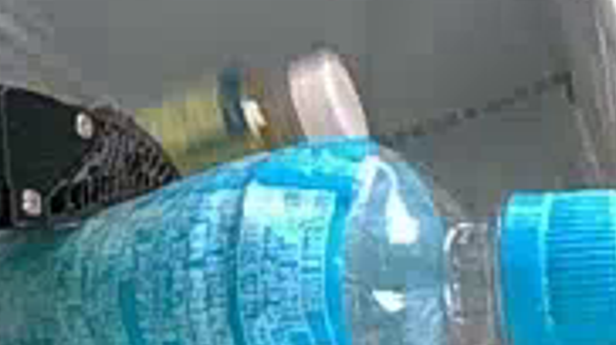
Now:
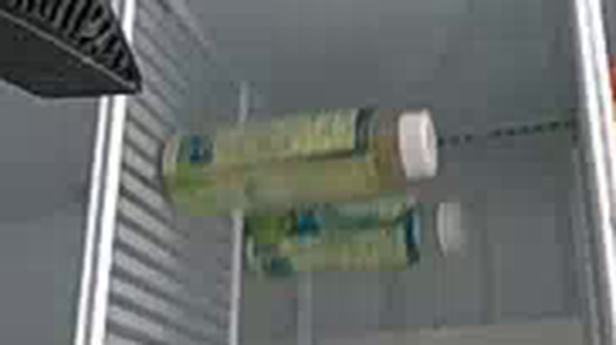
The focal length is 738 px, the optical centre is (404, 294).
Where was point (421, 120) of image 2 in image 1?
[321, 64]
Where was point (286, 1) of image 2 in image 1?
out of view
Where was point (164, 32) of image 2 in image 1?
out of view
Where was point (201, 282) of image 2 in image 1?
out of view
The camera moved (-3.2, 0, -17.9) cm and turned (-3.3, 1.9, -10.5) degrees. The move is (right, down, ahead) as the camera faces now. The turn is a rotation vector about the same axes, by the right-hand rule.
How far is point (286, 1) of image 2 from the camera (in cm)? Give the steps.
In image 1: out of view, so can't triangulate
Depth: about 53.8 cm
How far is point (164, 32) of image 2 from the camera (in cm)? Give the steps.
In image 1: out of view, so can't triangulate
Depth: about 51.0 cm
